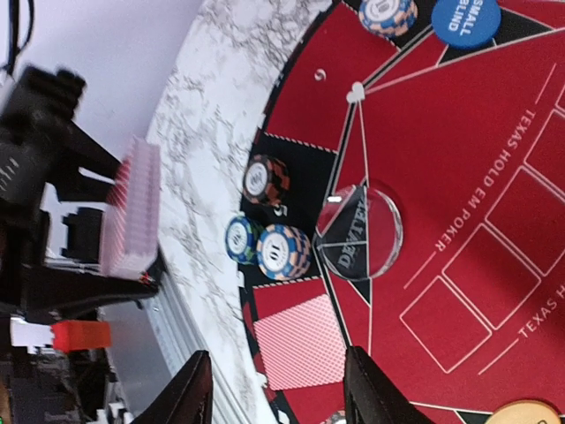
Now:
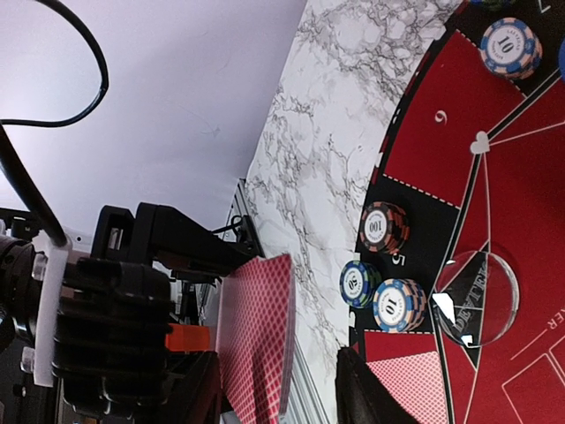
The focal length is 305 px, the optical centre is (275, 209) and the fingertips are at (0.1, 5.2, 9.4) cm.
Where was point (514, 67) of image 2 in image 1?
[388, 23]
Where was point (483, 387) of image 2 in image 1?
[380, 322]
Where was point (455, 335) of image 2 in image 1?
[342, 272]
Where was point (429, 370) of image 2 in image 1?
[322, 315]
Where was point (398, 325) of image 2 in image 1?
[283, 270]
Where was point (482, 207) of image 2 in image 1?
[359, 148]
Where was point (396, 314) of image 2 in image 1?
[281, 258]
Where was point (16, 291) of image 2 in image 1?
out of view
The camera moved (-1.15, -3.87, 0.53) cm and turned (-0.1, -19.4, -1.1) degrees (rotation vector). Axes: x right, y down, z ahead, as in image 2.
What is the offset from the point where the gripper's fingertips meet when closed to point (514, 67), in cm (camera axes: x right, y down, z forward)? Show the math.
In image 1: (388, 23)
Lens distortion: large, but it mostly cancels out here
Corrected for the turn = (388, 23) rotated by (0.1, 19.4, 1.1) degrees = (534, -15)
Parallax in y = -15 - 67 = -82 px
Pixels from centre = -15 - 209 = -224 px
Depth = (focal length * move down - pixels from centre * move ahead) / parallax = (305 * (-3.87) - (-224) * 0.53) / (-82) = (-1180.35 - (-118.72)) / (-82) = -1061.63 / (-82) = 12.9 cm
Right of the camera ≈ 14.2 cm
Down from the camera ≈ -8.5 cm
Offset = (right, down, depth) - fingertips = (14.2, -8.5, 12.9) - (0.1, 5.2, 9.4) = (14.1, -13.7, 3.5) cm
If I closed now, would that point be between the fingertips? no
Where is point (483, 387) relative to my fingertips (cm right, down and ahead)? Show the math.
In image 1: (380, 322)
Lens distortion: too large to triangulate
Estimated depth ≈ 13.6 cm
Right of the camera ≈ 12.9 cm
Down from the camera ≈ 11.0 cm
Offset = (right, down, depth) - fingertips = (12.9, 11.0, 13.6) - (0.1, 5.2, 9.4) = (12.8, 5.8, 4.2) cm
If I closed now, would that point be between the fingertips? no
